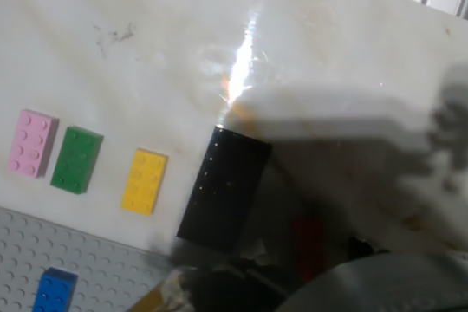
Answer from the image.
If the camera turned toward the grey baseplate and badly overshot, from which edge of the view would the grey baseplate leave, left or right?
right
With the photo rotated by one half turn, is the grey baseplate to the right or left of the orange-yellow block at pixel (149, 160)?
right
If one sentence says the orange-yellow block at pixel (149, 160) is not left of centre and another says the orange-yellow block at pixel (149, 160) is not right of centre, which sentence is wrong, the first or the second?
the first
